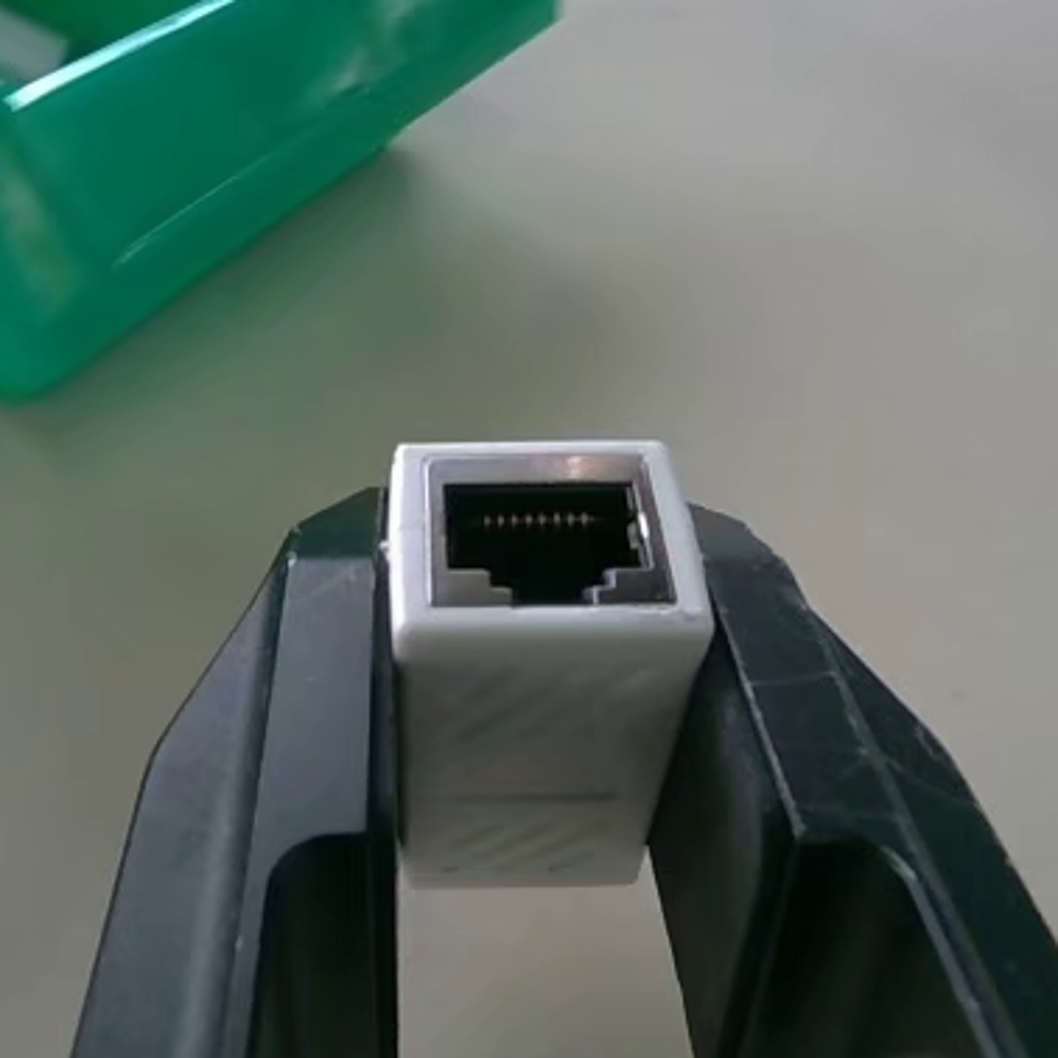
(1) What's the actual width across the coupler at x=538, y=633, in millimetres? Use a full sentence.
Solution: The coupler at x=538, y=633 has a width of 20 mm.
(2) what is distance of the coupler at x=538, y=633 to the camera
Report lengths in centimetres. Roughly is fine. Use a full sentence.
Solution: The camera sees the coupler at x=538, y=633 at a depth of 7 cm.
